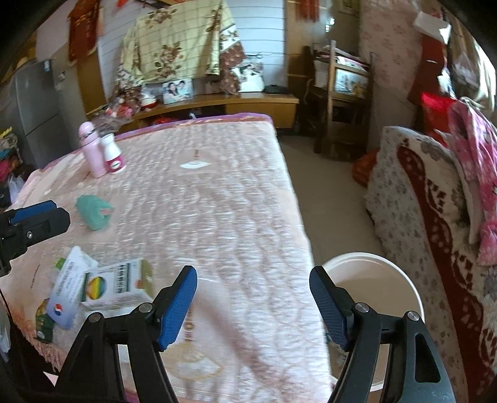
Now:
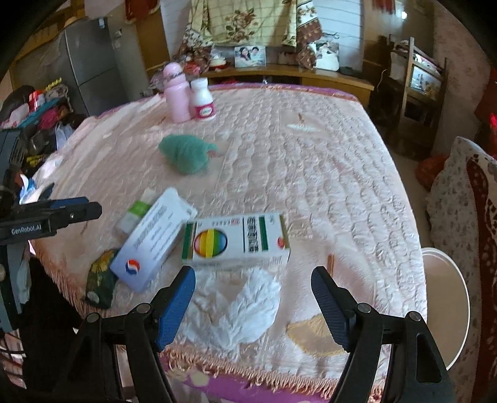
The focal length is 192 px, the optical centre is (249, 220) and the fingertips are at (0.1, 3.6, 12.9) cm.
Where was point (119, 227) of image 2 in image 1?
[51, 279]
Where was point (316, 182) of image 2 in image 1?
[190, 220]
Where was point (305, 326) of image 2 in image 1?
[170, 353]
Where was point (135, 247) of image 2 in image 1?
[57, 294]
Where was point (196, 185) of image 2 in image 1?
[100, 239]
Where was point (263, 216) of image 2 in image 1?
[129, 262]
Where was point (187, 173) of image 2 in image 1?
[93, 229]
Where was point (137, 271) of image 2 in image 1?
[61, 312]
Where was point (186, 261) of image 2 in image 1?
[85, 303]
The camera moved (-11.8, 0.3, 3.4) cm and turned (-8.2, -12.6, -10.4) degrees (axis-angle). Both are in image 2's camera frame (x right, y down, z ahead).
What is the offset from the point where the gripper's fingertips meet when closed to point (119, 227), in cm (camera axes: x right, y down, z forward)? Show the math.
In image 1: (51, 279)
Lens distortion: too large to triangulate
Depth by eye ~ 21.3 cm
Right of the camera ~ -17.4 cm
Down from the camera ~ 0.9 cm
From the fingertips = (right, down, depth) - fingertips = (-17.4, 0.9, 21.3) - (0.1, 3.6, 12.9) = (-17.5, -2.7, 8.4) cm
If I closed now, would that point be between the fingertips? no
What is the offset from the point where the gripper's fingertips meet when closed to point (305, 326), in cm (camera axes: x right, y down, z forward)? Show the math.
In image 1: (170, 353)
Lens distortion: too large to triangulate
Depth by eye ~ 15.1 cm
Right of the camera ~ 5.1 cm
Down from the camera ~ 9.8 cm
From the fingertips = (right, down, depth) - fingertips = (5.1, 9.8, 15.1) - (0.1, 3.6, 12.9) = (5.0, 6.2, 2.2) cm
If I closed now, would that point be between the fingertips? no
